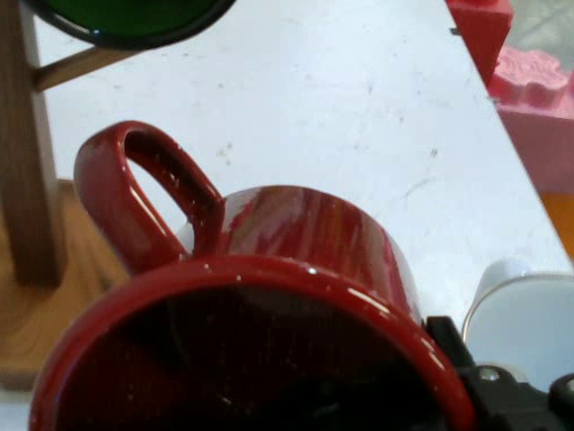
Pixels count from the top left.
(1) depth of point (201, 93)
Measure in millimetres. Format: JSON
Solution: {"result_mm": 566}
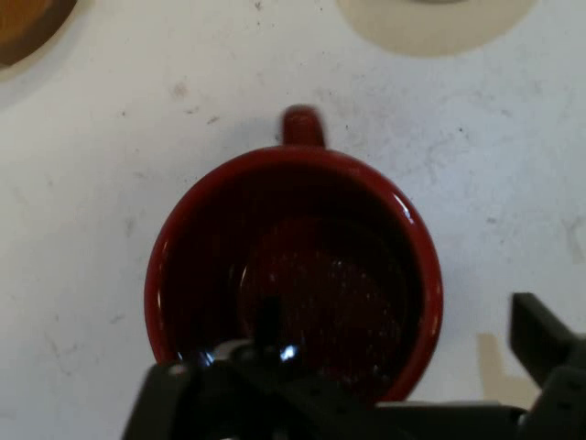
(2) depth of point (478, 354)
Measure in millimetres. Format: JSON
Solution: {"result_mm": 247}
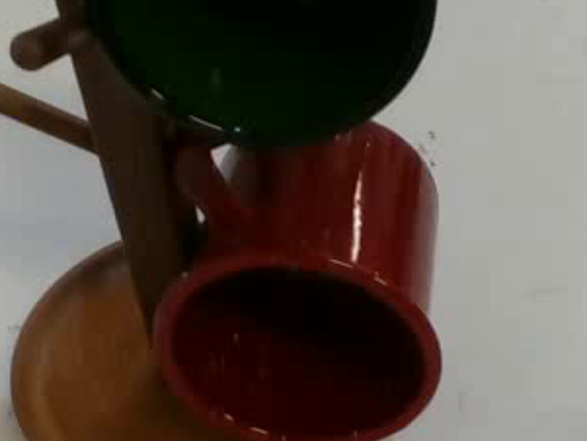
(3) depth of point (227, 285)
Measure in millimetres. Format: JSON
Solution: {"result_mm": 470}
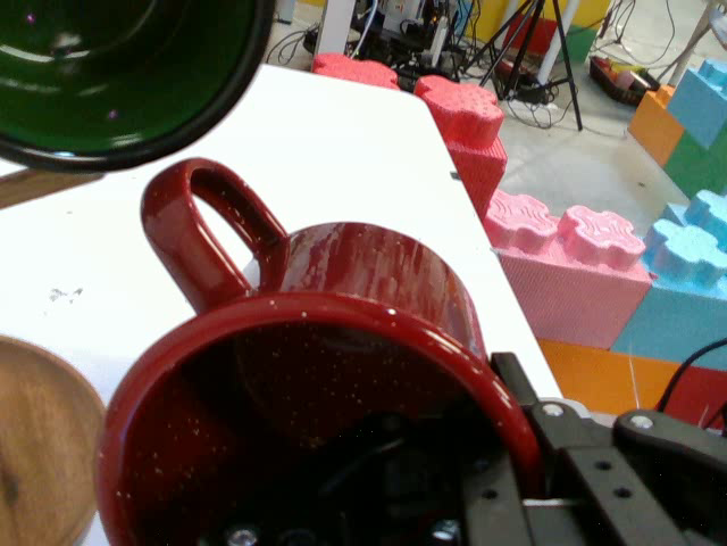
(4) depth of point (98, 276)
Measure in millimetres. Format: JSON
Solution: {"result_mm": 419}
